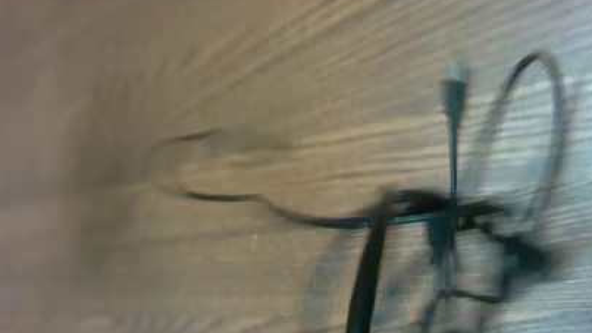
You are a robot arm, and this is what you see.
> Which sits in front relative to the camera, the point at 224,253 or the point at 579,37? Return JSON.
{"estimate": "point at 579,37"}
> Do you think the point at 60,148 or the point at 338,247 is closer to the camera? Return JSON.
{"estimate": "point at 338,247"}
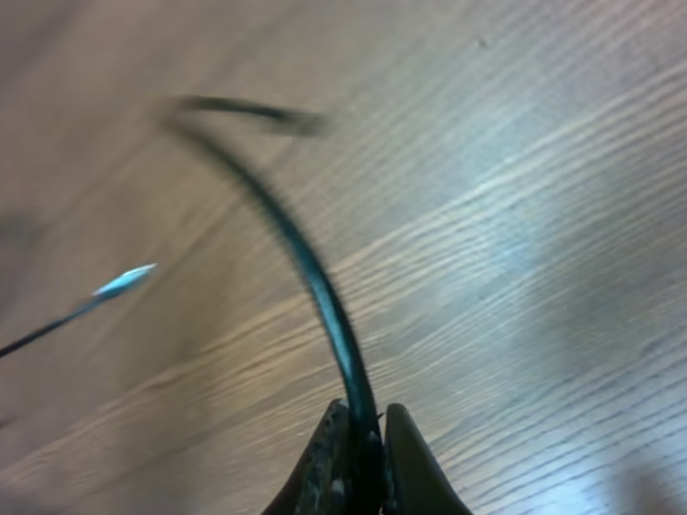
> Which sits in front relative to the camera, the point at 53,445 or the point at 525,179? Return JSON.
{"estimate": "point at 525,179"}
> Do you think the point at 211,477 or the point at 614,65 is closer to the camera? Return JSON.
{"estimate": "point at 614,65"}
